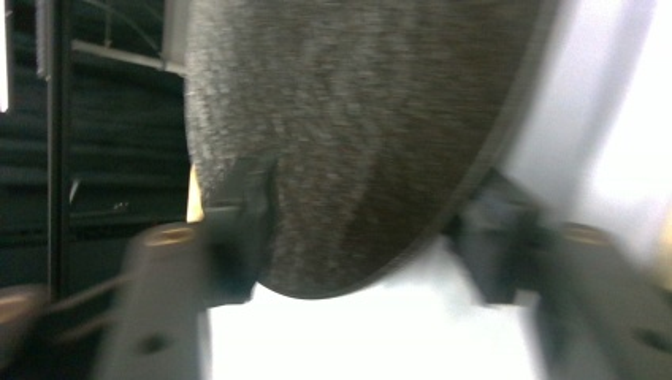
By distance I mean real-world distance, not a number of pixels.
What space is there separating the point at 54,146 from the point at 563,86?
3.130 feet

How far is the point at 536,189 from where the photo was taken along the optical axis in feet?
0.253

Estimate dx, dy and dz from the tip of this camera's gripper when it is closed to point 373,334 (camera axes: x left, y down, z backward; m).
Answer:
(-0.010, 0.061, -0.026)

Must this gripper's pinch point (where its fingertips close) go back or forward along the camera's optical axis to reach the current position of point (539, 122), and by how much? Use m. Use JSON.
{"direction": "back", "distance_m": 0.029}

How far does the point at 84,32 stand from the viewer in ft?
3.801

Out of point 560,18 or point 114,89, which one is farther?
point 114,89

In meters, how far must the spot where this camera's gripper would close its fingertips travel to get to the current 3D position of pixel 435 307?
0.049

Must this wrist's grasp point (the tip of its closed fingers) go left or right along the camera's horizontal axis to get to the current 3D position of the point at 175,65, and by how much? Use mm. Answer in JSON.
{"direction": "left", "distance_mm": 591}

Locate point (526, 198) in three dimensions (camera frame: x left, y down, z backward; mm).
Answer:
(-42, 2, -76)

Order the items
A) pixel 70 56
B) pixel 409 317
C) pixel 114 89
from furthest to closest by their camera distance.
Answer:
pixel 114 89 > pixel 70 56 > pixel 409 317

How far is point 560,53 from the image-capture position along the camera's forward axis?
0.239 ft

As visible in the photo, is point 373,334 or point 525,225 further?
point 373,334

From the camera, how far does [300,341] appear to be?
0.172 m

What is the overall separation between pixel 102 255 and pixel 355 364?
1.170 meters

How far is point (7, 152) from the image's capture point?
122.0 cm

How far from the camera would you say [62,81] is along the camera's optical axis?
30.09 inches

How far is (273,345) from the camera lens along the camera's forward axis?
0.635ft

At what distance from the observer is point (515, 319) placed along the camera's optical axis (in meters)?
0.080

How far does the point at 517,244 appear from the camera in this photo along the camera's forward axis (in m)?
0.075

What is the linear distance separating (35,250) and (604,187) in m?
1.267

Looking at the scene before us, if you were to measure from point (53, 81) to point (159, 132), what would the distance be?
687mm

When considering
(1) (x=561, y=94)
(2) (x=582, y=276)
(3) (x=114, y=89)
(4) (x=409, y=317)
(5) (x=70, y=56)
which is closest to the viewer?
(2) (x=582, y=276)

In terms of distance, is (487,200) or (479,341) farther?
(479,341)

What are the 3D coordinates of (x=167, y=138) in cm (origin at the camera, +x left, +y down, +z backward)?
(71.6, -22.0, -145.3)

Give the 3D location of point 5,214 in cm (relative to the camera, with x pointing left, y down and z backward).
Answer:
(103.6, 7.6, -107.1)

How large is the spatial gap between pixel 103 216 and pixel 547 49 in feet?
4.155

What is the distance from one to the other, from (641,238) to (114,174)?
165.8 cm
